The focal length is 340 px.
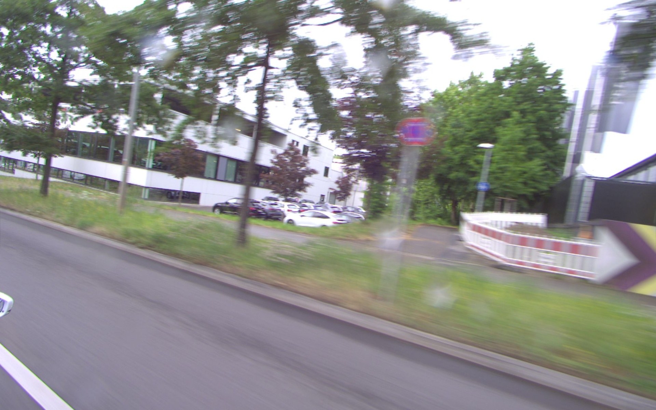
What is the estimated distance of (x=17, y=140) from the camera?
40.8 feet

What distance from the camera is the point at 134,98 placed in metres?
11.2

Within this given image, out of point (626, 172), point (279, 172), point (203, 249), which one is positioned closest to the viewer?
point (203, 249)

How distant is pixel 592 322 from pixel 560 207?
46.7 ft

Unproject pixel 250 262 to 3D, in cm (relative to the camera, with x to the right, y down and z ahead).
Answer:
(-158, 93, 670)

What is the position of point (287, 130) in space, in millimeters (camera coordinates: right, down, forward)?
(-1340, -2555, 10713)

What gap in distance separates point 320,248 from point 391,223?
10.8 metres

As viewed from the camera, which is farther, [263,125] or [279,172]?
[279,172]

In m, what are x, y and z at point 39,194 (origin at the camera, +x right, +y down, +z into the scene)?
(-13.14, -0.83, 15.25)

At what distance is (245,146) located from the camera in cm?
3794

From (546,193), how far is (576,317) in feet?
60.0

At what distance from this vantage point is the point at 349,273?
20.5 ft

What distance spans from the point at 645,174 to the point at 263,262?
31.4m

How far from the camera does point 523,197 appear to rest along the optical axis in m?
21.6

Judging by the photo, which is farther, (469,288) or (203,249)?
(203,249)

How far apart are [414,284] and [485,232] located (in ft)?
19.6

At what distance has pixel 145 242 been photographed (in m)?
7.76

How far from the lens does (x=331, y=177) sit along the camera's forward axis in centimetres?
6401

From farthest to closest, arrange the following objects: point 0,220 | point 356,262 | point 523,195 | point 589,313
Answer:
point 523,195 > point 0,220 > point 356,262 > point 589,313

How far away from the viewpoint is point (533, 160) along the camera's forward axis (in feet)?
64.9

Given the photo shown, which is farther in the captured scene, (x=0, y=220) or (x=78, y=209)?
(x=78, y=209)

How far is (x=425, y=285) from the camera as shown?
20.1 feet

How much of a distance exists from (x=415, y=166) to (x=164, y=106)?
1419 cm
